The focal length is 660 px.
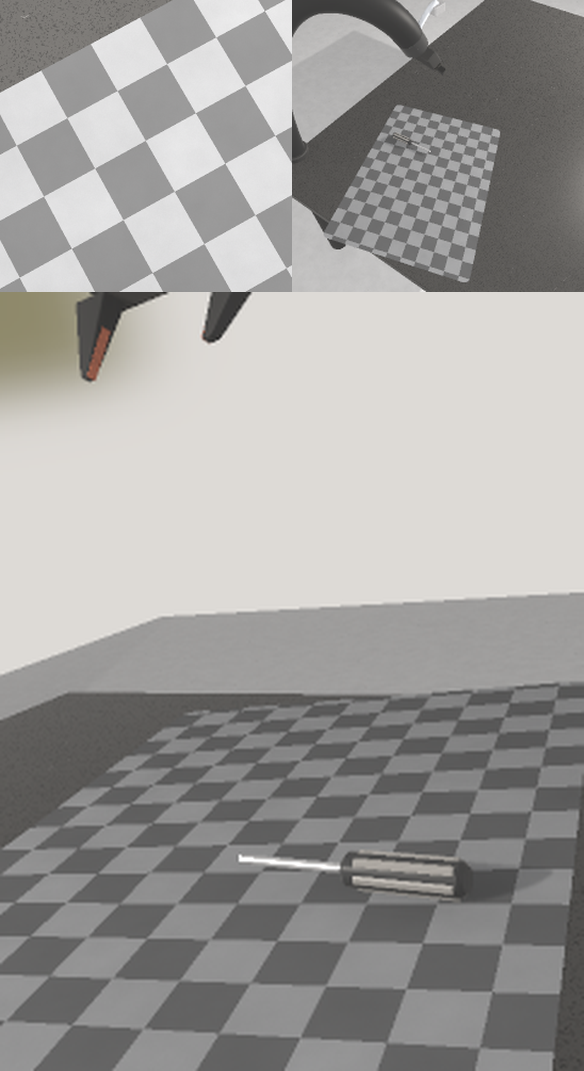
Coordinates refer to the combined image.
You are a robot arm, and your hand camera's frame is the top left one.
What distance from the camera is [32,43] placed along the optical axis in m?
0.46

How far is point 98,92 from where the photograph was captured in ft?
1.51

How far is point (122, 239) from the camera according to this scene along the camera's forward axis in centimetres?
44.9

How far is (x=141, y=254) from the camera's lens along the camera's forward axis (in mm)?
449

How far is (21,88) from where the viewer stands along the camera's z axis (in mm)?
454

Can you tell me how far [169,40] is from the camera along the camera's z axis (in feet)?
1.53

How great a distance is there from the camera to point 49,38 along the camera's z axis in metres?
0.46

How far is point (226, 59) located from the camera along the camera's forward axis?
47.0 cm

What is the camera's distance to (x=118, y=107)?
0.46m
